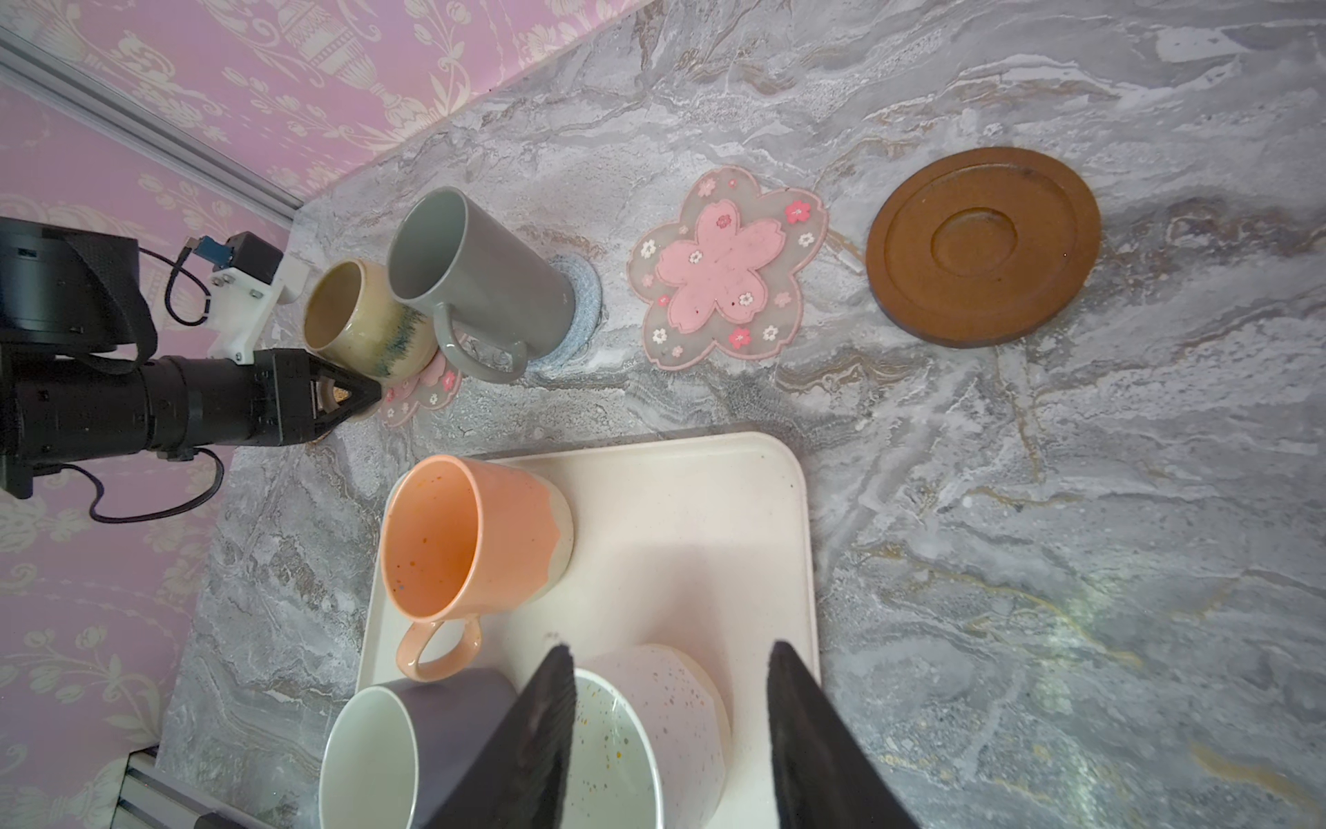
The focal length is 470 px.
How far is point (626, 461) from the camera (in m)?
0.34
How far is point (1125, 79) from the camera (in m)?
0.25
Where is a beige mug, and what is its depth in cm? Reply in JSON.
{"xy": [361, 329], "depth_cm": 39.3}
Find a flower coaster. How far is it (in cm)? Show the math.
Position in the image: (715, 266)
Opposite edges: (693, 364), (749, 173)
Size in the image = √((749 − 693)² + (364 − 173)²) = 199 px
Physical size ≈ 14.3 cm
Distance from the camera = focal length × physical size ÷ size in the image = 470 × 14.3 ÷ 199 = 33.8 cm
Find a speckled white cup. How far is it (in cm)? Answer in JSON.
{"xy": [665, 703], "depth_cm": 21.2}
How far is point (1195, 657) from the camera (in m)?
0.19
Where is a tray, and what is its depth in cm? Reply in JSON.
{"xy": [688, 571], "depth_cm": 29.5}
